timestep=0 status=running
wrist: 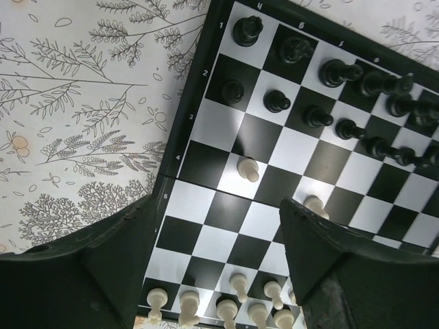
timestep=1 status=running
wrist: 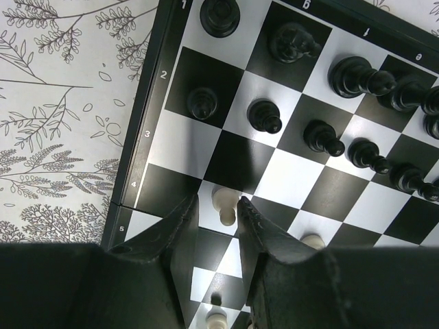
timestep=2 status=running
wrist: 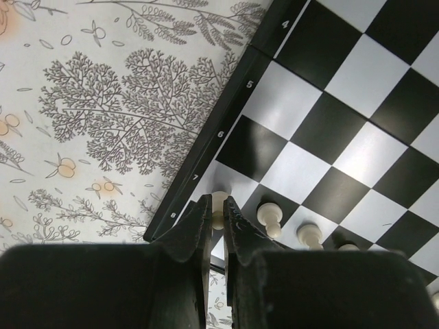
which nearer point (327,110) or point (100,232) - Point (327,110)
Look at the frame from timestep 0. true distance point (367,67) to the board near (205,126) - 12.6 centimetres
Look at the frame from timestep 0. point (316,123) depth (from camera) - 19.3 centimetres
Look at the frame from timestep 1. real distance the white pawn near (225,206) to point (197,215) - 2.3 centimetres
